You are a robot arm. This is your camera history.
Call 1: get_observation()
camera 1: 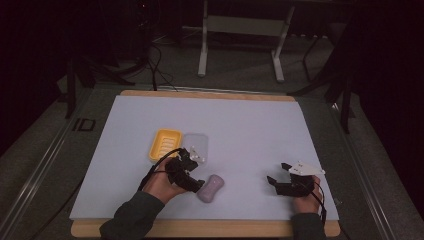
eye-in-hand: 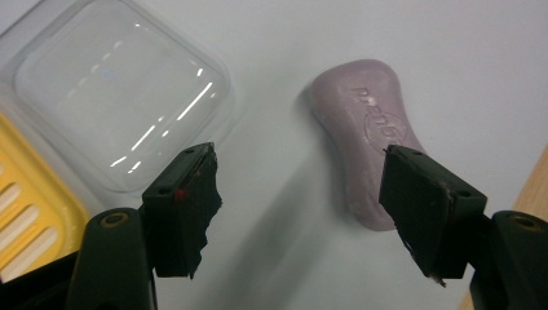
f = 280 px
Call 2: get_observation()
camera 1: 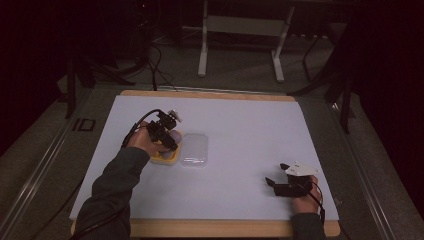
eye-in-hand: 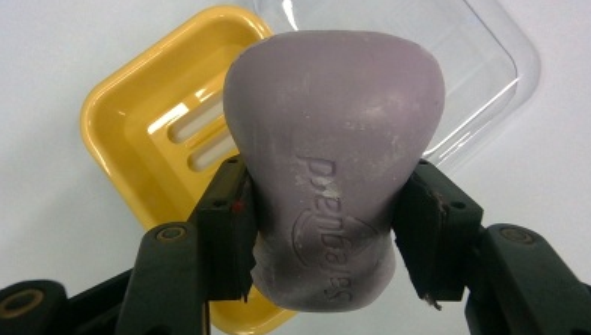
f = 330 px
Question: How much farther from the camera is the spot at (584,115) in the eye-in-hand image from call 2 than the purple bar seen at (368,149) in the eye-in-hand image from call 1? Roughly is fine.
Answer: 0.03 meters

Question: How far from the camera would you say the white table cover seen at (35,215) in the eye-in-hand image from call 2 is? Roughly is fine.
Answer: 0.17 meters

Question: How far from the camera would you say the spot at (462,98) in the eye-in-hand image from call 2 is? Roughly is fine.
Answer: 0.17 meters

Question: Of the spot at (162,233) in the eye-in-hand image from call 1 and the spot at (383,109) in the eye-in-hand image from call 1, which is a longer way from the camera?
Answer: the spot at (383,109) in the eye-in-hand image from call 1

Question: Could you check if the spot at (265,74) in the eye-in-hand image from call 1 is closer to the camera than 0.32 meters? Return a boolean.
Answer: true

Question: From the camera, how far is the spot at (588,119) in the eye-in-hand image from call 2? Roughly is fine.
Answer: 0.17 meters

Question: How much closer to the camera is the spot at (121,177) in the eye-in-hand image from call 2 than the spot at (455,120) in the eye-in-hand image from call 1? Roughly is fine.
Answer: 0.04 meters

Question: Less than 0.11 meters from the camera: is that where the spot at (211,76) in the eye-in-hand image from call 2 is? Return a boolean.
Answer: false

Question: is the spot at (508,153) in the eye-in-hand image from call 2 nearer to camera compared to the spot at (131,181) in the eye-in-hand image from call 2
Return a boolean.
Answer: false

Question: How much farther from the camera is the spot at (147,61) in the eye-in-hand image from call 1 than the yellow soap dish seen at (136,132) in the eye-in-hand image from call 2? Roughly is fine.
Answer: 0.03 meters

